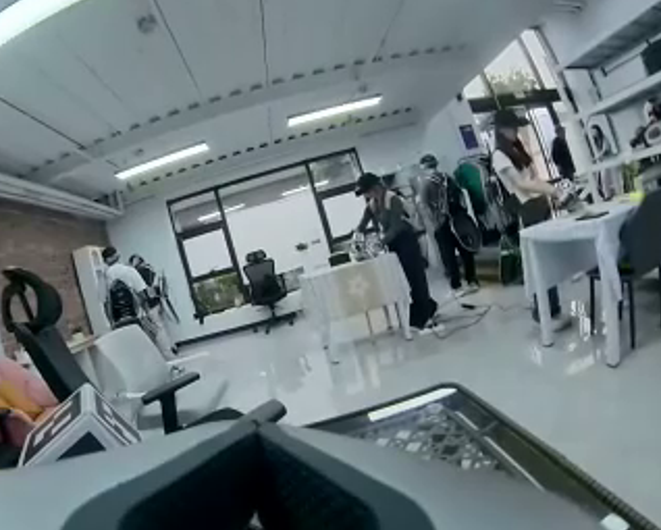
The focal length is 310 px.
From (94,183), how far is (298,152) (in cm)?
243.2

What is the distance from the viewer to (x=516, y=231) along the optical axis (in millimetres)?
1943

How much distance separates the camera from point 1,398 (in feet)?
3.555

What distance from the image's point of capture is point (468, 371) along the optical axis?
1731 millimetres

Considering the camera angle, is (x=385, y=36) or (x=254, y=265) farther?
(x=254, y=265)

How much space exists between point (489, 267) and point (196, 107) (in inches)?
132.45

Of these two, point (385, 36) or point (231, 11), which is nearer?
point (231, 11)

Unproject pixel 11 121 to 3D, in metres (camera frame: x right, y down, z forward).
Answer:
(-2.335, -1.113, 1.487)

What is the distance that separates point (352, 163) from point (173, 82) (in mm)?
2265

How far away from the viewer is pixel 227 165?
3.472 m

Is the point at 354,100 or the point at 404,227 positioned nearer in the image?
the point at 404,227

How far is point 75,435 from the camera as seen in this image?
0.388 feet

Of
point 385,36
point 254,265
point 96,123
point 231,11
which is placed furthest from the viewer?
point 254,265

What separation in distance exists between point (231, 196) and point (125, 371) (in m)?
2.610

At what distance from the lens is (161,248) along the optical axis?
331.1 cm

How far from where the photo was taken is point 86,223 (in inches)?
127.03

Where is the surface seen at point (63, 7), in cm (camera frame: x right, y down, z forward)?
(-106.9, -112.4, 79.7)

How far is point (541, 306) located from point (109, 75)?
310.2cm

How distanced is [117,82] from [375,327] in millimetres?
2902

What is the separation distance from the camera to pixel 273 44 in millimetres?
2123

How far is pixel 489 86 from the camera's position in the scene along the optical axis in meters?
4.036

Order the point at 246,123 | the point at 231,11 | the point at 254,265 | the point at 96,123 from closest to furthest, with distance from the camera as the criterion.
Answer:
the point at 231,11 < the point at 96,123 < the point at 246,123 < the point at 254,265

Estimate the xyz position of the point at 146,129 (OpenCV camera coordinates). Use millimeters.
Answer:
(-1688, -1297, 2490)
